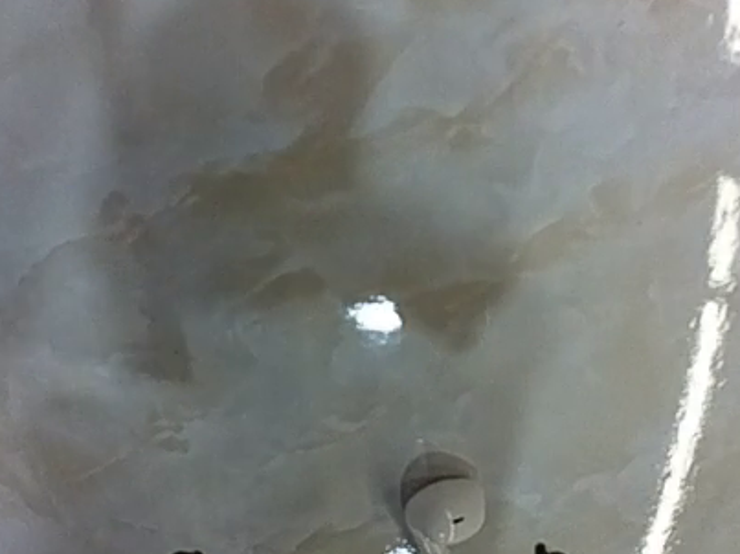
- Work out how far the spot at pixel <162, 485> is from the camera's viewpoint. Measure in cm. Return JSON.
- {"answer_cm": 13.3}
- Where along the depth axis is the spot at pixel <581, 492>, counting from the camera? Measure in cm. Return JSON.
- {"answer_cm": 14.9}
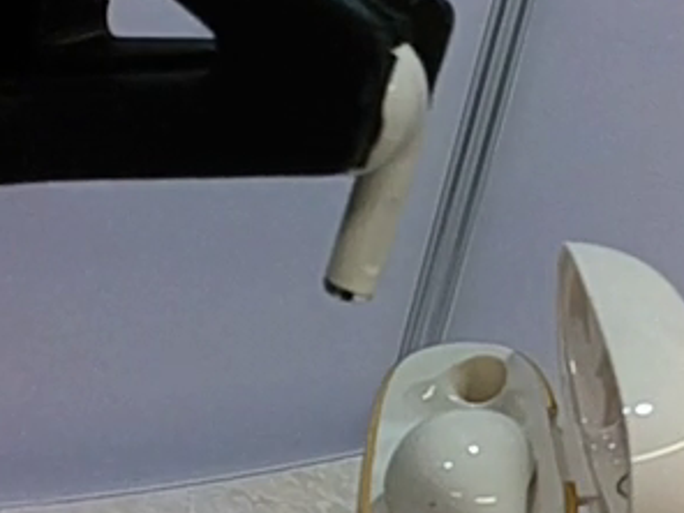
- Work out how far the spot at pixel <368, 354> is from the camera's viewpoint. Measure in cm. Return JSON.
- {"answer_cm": 86.3}
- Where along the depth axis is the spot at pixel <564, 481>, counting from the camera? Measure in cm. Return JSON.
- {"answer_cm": 7.7}
